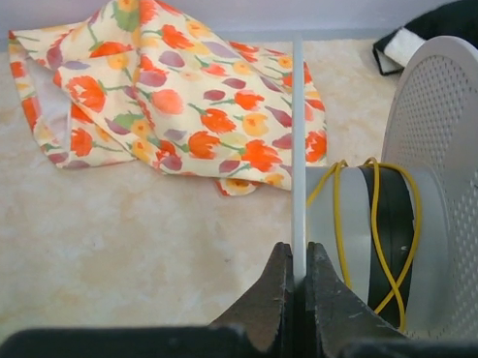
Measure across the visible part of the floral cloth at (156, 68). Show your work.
True span ≈ 17.6 cm
Endpoints: (141, 161), (167, 4)
Span in the image = sqrt((167 - 141)^2 + (161 - 4)^2) = 159 px
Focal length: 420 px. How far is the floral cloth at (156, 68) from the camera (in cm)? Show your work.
Depth = focal length * true span / span in the image = 420 * 17.6 / 159 = 46.5 cm
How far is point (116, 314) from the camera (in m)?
0.405
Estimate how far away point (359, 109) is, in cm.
60.4
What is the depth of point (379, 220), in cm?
17.6
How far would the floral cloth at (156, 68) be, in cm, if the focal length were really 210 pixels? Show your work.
Depth = focal length * true span / span in the image = 210 * 17.6 / 159 = 23.2 cm
